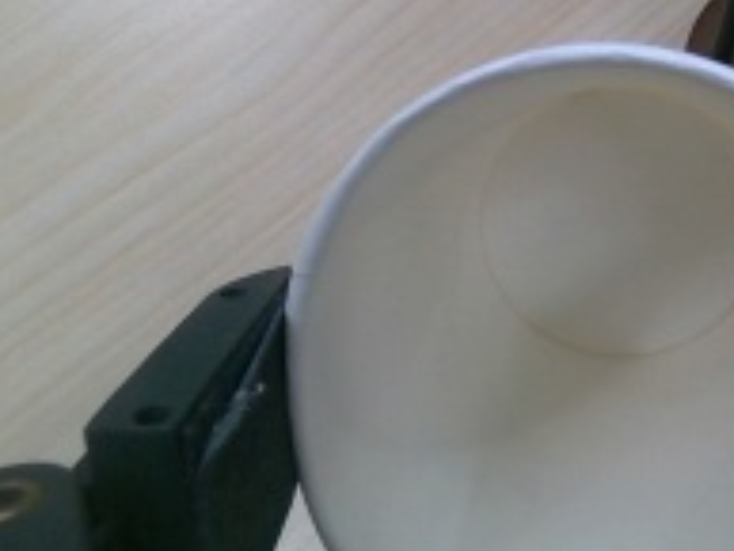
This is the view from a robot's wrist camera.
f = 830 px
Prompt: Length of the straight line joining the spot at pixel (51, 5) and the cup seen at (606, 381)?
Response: About 0.216 metres

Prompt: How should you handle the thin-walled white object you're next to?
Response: Grip it gently, because squeezing too hard could crush its thin wall.

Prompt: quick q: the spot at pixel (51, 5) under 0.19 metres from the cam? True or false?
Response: False

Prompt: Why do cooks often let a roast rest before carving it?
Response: Resting helps the meat hold on to its juices, so less runs out when it is cut.

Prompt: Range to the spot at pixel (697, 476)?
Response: About 0.097 metres

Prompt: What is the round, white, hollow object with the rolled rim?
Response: It is an empty cup, seen from above its open top.

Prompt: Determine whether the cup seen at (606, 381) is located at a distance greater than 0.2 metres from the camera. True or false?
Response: False

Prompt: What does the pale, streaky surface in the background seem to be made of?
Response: Light wood or wood-look laminate

